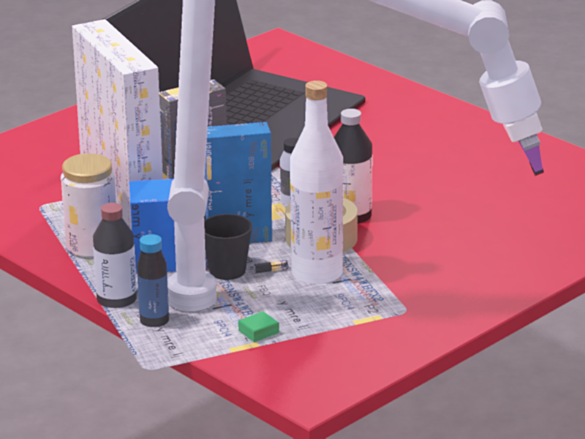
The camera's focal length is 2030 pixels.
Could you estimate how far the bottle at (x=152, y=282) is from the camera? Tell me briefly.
Looks like 2.84 meters.
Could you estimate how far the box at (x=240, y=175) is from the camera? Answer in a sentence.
I'd estimate 3.03 meters.
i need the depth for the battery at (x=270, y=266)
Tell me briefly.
3.00 meters or so.
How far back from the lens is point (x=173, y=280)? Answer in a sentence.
It's roughly 2.92 meters from the lens.
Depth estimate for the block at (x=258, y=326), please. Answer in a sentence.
The camera is 2.84 meters from the block at (x=258, y=326).
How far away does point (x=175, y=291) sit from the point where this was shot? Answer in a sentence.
It's 2.90 meters away.
